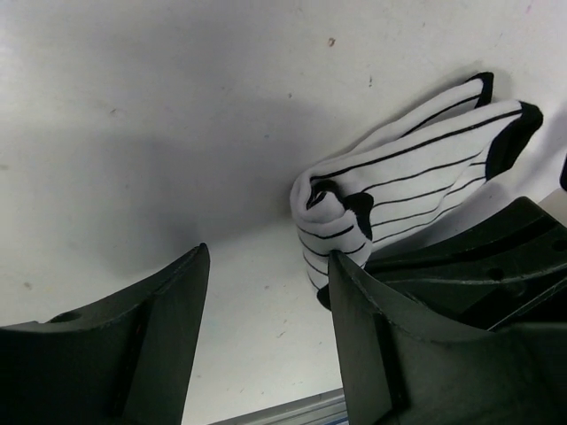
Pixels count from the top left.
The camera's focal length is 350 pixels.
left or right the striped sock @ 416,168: Right.
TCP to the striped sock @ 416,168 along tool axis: 4.3 cm.
